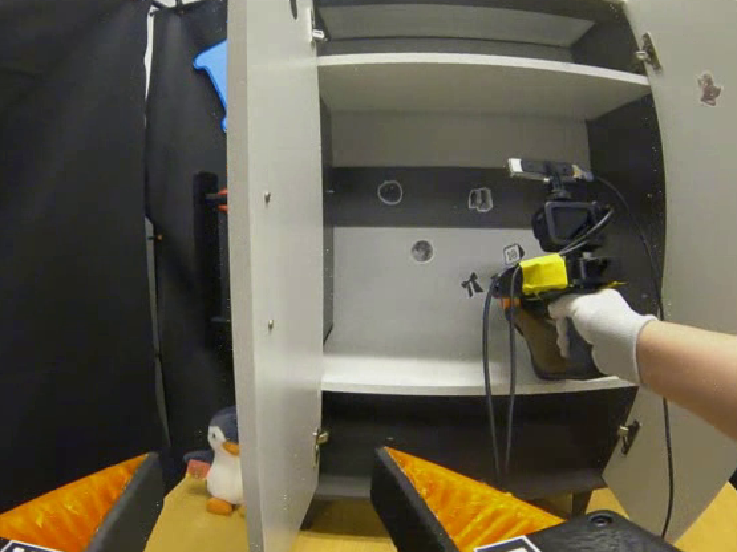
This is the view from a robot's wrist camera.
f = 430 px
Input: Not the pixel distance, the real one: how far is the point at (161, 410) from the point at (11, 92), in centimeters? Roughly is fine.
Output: 104
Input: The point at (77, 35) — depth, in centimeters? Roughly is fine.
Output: 66
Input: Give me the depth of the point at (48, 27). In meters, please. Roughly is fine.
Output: 0.57
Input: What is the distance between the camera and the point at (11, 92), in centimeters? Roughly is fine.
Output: 54
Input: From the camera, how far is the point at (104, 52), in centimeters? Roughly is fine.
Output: 76
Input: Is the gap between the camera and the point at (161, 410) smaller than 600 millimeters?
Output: no
